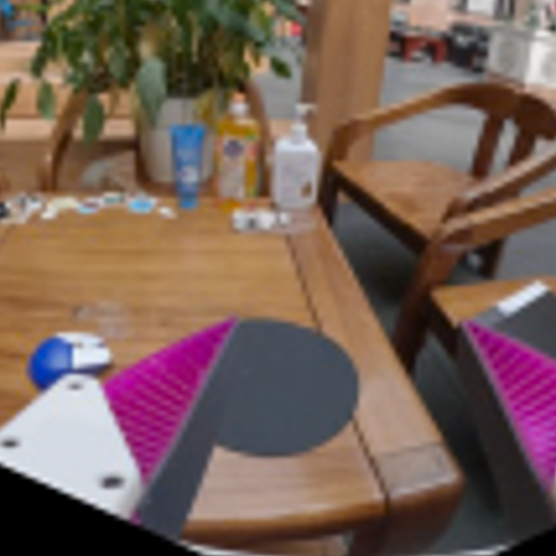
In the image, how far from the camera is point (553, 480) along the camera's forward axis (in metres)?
0.072

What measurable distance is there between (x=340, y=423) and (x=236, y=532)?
17.0 centimetres

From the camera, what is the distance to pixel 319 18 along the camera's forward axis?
1688 mm

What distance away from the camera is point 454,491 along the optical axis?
399 millimetres

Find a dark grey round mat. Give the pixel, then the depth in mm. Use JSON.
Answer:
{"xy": [272, 428], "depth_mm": 466}

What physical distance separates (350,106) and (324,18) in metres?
0.405

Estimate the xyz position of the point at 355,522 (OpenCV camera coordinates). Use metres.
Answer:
(0.062, 0.244, 0.390)

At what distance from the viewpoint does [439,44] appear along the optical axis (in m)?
6.142

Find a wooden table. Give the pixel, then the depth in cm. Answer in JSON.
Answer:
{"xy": [132, 283], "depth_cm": 65.3}

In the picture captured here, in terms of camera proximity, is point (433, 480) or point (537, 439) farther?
point (433, 480)

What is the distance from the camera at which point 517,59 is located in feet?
15.486

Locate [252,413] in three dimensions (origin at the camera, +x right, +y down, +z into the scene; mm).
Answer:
(-32, 149, 482)

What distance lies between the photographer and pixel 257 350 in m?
0.562

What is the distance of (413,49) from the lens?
6079mm

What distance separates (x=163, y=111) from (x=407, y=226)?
727mm

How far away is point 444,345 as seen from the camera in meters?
0.910

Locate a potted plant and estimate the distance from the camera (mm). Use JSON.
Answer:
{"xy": [158, 23], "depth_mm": 1028}

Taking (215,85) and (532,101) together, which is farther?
(532,101)

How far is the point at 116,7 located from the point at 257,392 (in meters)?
1.011

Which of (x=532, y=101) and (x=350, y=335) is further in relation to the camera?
(x=532, y=101)
